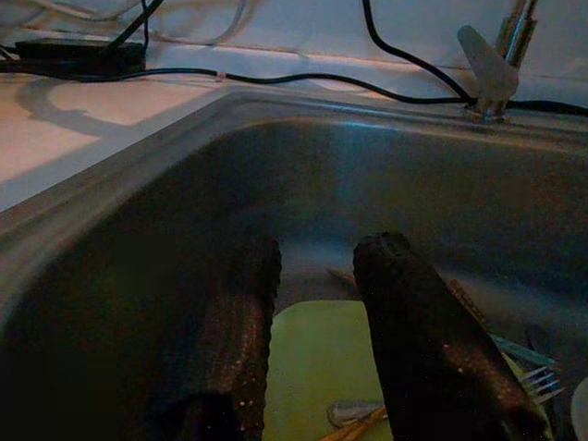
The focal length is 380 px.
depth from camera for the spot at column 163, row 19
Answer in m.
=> 0.430
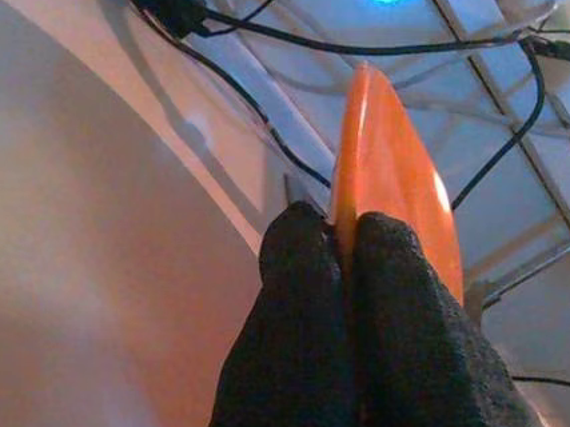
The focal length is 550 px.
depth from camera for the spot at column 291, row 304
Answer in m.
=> 0.069
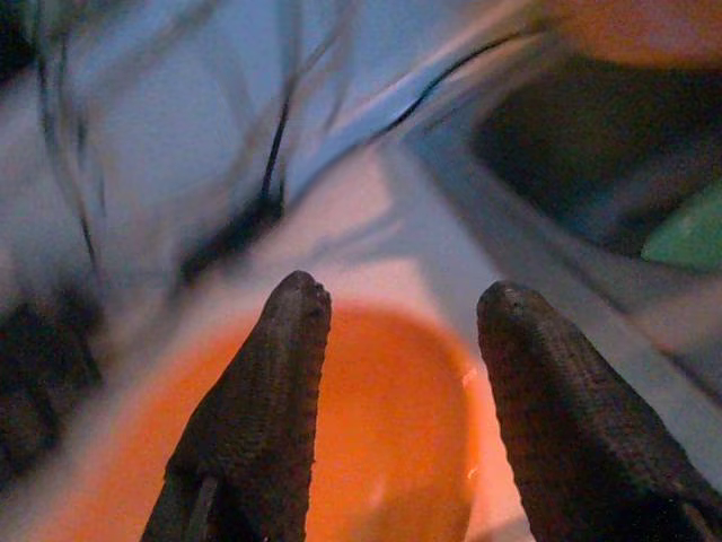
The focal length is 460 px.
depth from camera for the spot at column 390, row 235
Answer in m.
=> 0.303
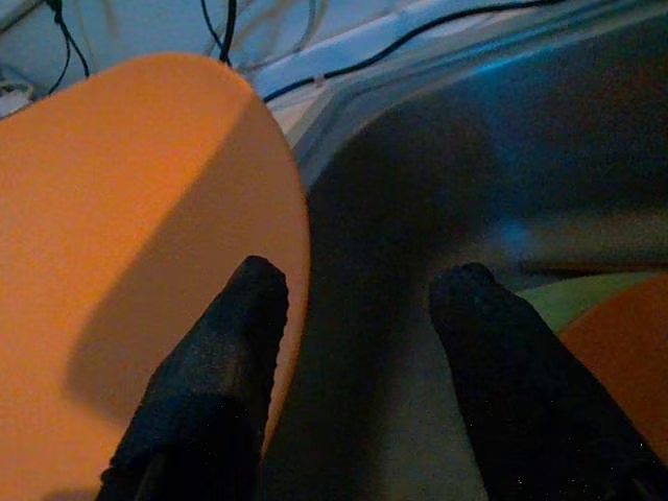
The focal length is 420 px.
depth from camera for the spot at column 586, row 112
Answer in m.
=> 0.287
